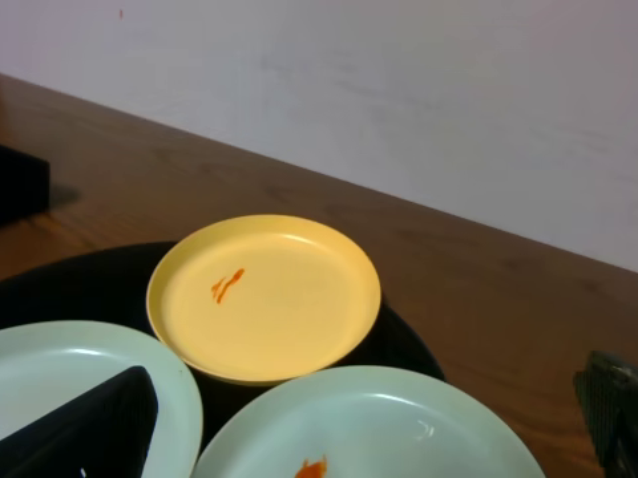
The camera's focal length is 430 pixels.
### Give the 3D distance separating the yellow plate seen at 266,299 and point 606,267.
Looks like 43.7 cm.

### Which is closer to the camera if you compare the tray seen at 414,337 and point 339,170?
Looks like the tray seen at 414,337.

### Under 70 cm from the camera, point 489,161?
Yes.

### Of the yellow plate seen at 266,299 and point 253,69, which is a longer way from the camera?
I think point 253,69.

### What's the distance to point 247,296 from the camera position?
36.1 cm or so.

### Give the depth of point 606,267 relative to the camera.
That's 51.6 cm.

